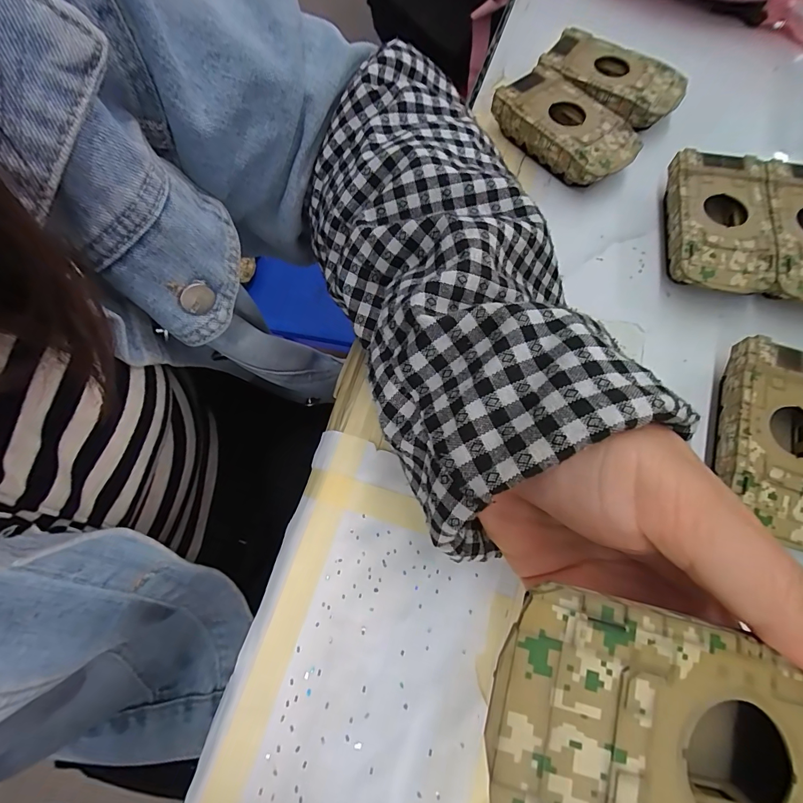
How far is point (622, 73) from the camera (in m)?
0.267
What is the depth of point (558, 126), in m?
0.255
